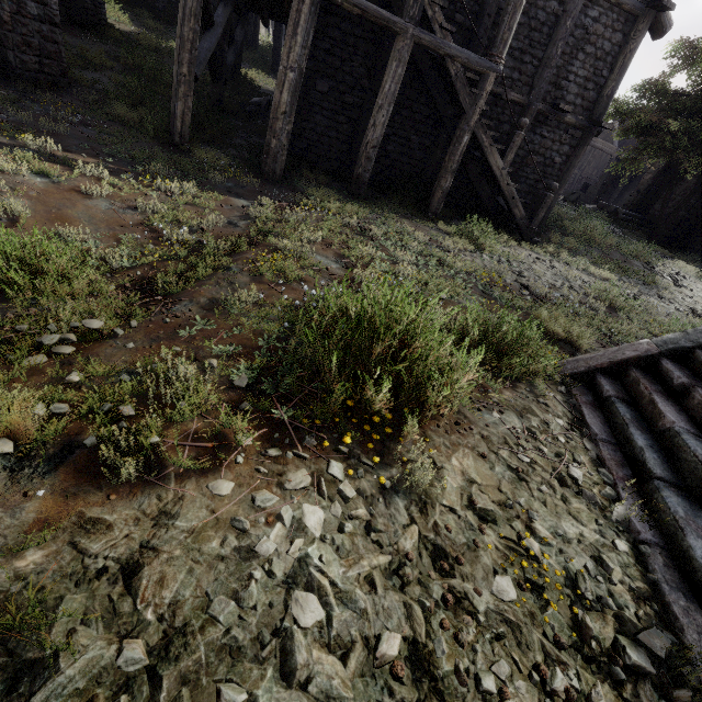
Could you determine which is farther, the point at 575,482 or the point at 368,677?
the point at 575,482

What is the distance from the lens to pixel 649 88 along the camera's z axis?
18.9 meters

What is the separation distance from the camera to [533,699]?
169cm

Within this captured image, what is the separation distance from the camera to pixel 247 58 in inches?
728

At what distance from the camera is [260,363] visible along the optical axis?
2.97 m

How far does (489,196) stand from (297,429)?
12.8m

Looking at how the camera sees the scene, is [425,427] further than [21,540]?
Yes

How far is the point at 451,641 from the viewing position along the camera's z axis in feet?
5.87

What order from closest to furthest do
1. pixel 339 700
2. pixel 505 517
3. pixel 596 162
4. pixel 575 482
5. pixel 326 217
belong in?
pixel 339 700, pixel 505 517, pixel 575 482, pixel 326 217, pixel 596 162

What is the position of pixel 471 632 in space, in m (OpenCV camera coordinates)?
(0.63, 1.48, 1.85)

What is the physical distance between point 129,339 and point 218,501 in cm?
175

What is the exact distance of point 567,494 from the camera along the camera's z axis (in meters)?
2.87

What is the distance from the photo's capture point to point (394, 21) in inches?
311

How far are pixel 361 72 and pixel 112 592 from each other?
12567 mm

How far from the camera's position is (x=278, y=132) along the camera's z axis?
8695 mm

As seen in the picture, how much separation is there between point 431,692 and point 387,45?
1294cm

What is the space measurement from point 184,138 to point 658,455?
10.8 metres

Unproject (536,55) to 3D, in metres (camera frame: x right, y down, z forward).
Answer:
(5.56, -8.84, 10.50)

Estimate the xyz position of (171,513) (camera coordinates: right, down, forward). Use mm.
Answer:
(-968, 880, 1896)

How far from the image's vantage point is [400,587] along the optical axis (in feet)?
6.32

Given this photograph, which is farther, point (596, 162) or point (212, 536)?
point (596, 162)

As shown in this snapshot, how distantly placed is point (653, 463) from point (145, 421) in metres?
4.13

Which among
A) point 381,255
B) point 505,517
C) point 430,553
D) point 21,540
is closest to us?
point 21,540
